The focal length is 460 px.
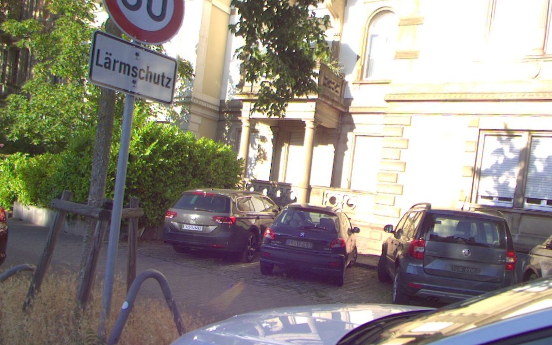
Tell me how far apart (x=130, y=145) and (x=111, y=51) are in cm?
789

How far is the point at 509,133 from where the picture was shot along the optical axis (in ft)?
37.0

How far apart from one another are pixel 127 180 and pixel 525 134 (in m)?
9.65

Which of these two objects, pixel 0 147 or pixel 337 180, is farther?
pixel 0 147

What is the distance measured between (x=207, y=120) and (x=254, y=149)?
2.23m

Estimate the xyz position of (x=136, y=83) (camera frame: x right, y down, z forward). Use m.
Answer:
(-0.91, -0.56, 3.18)

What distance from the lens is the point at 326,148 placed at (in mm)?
15983

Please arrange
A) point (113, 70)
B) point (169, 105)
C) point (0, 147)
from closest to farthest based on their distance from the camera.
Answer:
point (113, 70) < point (169, 105) < point (0, 147)

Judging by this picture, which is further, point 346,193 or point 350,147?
point 350,147

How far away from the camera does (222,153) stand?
13.0 meters

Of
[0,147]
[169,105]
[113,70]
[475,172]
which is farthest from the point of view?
[0,147]

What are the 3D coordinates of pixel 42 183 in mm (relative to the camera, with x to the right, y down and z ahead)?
(-5649, 284, 11731)

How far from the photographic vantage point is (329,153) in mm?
15778

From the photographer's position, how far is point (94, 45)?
2955 mm

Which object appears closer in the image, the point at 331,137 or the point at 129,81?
the point at 129,81

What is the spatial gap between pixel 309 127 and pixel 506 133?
18.9 feet

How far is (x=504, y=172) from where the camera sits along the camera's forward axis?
37.0ft

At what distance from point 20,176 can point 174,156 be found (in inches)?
171

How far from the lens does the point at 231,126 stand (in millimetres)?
18768

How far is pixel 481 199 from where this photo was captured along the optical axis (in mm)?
11580

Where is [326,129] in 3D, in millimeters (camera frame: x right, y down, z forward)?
(1808, -1441, 16055)

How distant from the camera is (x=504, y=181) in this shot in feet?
37.0

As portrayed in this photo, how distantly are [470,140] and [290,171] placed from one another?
6969 millimetres
